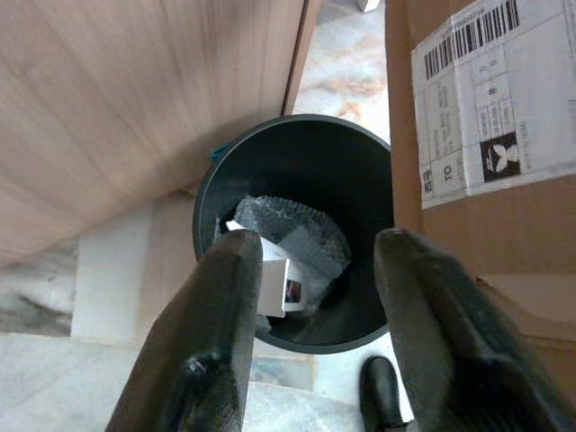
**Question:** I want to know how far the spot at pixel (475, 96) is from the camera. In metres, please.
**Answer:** I'd say 0.161 metres.

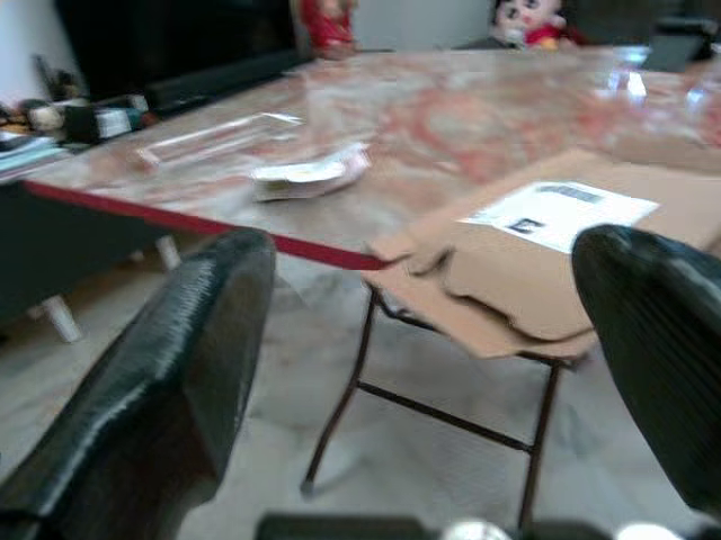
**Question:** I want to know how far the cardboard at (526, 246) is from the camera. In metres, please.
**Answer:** I'd say 0.287 metres.

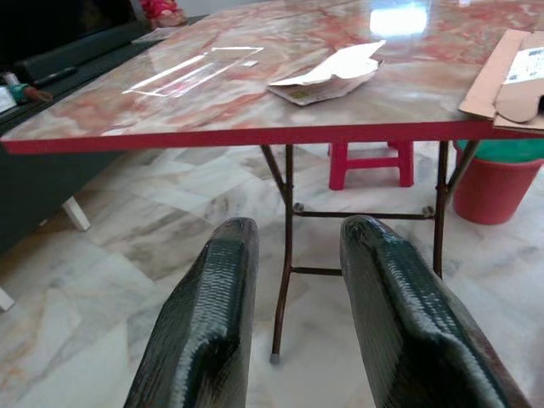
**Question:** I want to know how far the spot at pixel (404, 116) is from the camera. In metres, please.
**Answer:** I'd say 0.309 metres.

